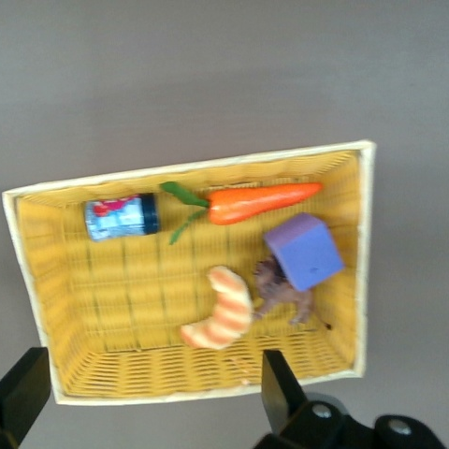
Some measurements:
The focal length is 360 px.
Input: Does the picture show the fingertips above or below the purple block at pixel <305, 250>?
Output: below
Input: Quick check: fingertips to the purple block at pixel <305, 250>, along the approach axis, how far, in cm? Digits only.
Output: 24.1
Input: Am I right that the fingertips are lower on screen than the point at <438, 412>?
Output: no
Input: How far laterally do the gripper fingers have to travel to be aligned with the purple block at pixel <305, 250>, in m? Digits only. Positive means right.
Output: 0.149
